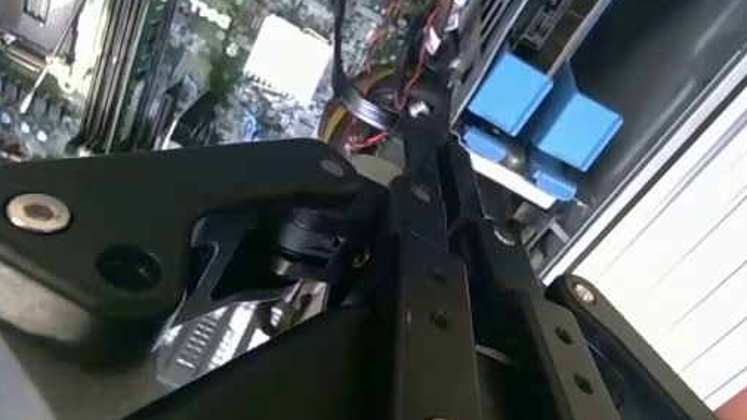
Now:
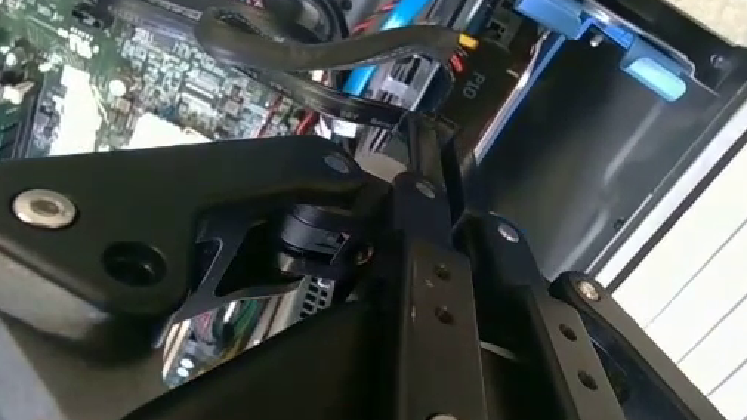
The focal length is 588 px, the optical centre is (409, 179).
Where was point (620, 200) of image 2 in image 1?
[706, 69]
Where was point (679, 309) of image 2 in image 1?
[740, 219]
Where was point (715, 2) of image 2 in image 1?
out of view
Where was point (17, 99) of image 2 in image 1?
out of view
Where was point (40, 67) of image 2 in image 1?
out of view
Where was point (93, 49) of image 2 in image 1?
out of view
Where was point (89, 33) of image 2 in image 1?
out of view
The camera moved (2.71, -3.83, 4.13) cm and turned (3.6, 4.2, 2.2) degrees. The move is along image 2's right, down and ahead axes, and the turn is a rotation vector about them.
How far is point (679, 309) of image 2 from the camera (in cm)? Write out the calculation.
In image 1: (740, 219)
Lens distortion: small
Without the rotation = (740, 219) rotated by (-3.6, -4.2, -2.2) degrees = (689, 243)
Parallax in y = 243 − 309 = -66 px
Pixels from centre = 243 − 179 = 64 px
Depth = (focal length × move down − pixels from centre × move ahead) ÷ parallax = (588 × (-3.83) − 64 × 4.13) ÷ (-66) = (-2252.04 − 264.32) ÷ (-66) = -2516.36 ÷ (-66) = 38.1 cm
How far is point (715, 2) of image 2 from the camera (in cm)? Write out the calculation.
In image 1: out of view, so can't triangulate
Estimated depth ≈ 12.9 cm
